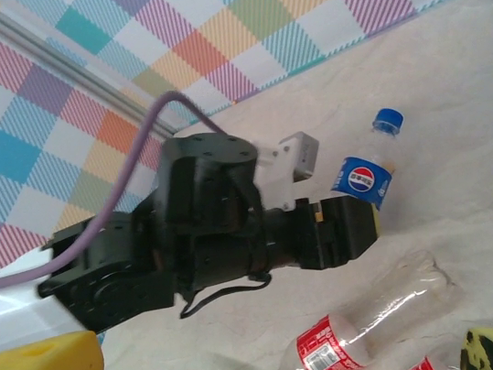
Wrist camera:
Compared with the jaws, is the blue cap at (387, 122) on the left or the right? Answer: right
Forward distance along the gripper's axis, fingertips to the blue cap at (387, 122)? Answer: 0.379 m
